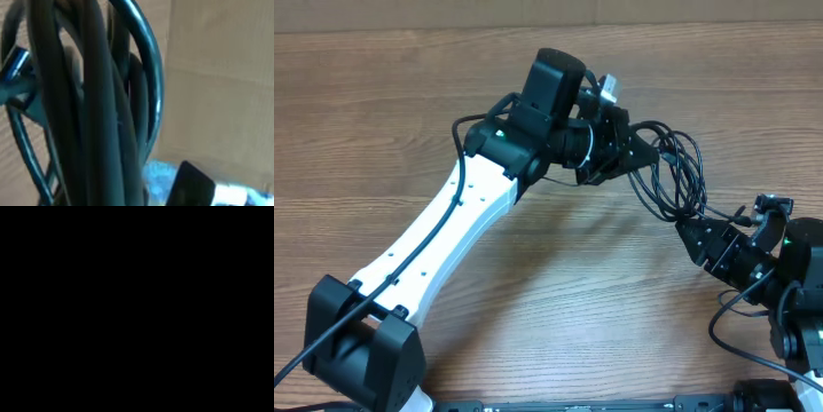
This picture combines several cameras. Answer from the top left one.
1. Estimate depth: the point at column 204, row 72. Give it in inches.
32 in
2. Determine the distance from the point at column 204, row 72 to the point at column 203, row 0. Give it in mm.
134 mm
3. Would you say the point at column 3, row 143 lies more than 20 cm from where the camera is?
yep
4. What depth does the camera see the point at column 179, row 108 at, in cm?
85 cm
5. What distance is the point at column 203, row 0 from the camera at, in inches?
30 in
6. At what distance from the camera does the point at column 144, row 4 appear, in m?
0.68 m
